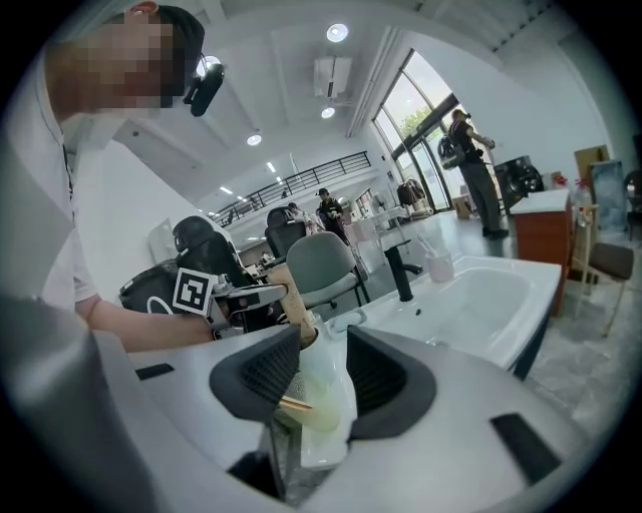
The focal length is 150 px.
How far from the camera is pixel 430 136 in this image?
2984 mm

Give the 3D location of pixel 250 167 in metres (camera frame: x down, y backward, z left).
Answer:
(-3.654, -5.647, 3.092)

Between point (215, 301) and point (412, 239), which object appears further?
point (412, 239)

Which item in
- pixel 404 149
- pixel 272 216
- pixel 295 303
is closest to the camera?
pixel 295 303

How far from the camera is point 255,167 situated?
571.3cm

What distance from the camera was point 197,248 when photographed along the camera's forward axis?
2.189 feet

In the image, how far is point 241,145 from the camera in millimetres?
5117

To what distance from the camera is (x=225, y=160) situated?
5281 mm

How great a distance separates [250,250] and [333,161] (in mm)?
5459

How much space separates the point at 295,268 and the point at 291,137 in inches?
266.32

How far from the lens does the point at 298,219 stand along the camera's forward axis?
4.698 ft

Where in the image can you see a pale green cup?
(326, 401)

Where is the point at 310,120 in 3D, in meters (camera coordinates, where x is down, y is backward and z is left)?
(-5.428, -5.047, 0.496)

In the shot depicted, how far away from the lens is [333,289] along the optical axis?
863 millimetres

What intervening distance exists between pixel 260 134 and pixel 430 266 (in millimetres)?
7353

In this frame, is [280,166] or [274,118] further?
[280,166]

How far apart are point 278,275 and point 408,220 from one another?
5739 millimetres

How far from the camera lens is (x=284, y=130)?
512.8cm

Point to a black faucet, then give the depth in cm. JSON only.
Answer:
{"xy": [402, 265], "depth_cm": 41.4}
